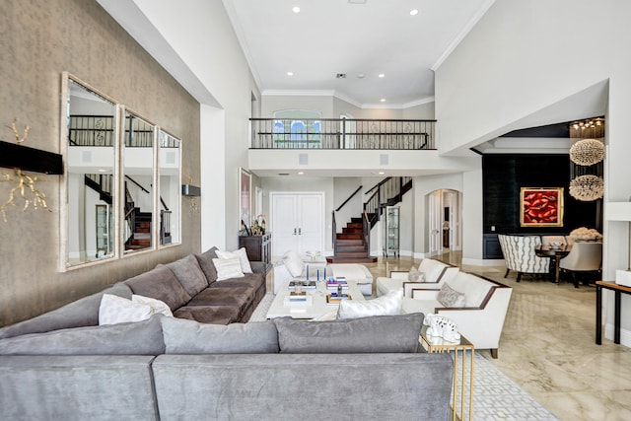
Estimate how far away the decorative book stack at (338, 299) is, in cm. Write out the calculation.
Endpoints: (325, 299), (351, 297)
Physical size: about 31.9 cm
Apparent size = sqrt((351 - 325)^2 + (299 - 297)^2) = 26 px
Focal length: about 320 px
Distance = focal length * physical size / apparent size = 320 * 31.9 / 26 = 392.6 cm
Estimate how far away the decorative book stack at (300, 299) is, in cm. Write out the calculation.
Endpoints: (283, 299), (312, 300)
Physical size: about 35.3 cm
Apparent size = sqrt((312 - 283)^2 + (300 - 299)^2) = 29 px
Distance = focal length * physical size / apparent size = 320 * 35.3 / 29 = 389.5 cm
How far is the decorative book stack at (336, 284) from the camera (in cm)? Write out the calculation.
Endpoints: (326, 283), (347, 283)
Physical size: about 30.5 cm
Apparent size = 347 - 326 = 21 px
Distance = focal length * physical size / apparent size = 320 * 30.5 / 21 = 464.8 cm
